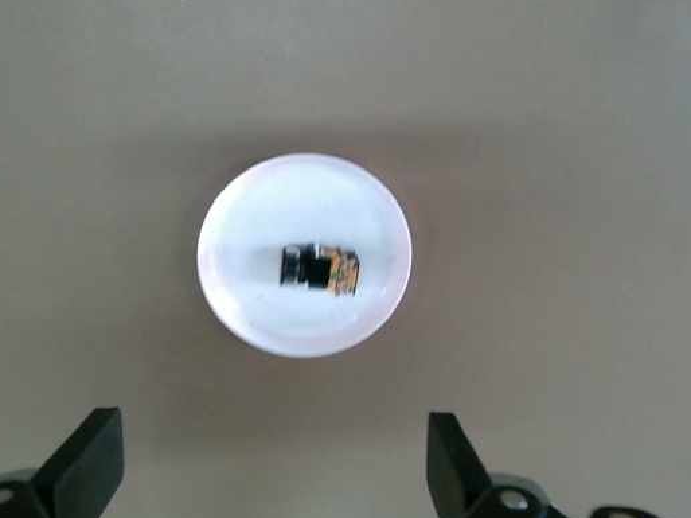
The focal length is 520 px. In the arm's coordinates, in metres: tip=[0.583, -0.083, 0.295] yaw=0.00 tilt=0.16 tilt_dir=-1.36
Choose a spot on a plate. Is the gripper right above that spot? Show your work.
Plate: pixel (293, 199)
Where the gripper would land: (286, 211)
Gap right in the image ≈ 0.007 m
Gap up in the image ≈ 0.011 m
Image right, in the arm's axes = (cos(yaw), sin(yaw)) = (cos(0.00), sin(0.00)) = (1.000, 0.000)
Image up, in the arm's axes = (-sin(yaw), cos(yaw)) = (0.000, 1.000)
Move = gap right * image right + gap up * image up = 0.007 * (1.000, 0.000) + 0.011 * (0.000, 1.000) = (0.007, 0.011) m
New position = tip + move = (0.583, -0.083) + (0.007, 0.011) = (0.590, -0.072) m
Length of the move = sqrt(0.007^2 + 0.011^2) = 0.013 m
Lined up (within 0.02 m)? 0.013 < 0.02, so yes
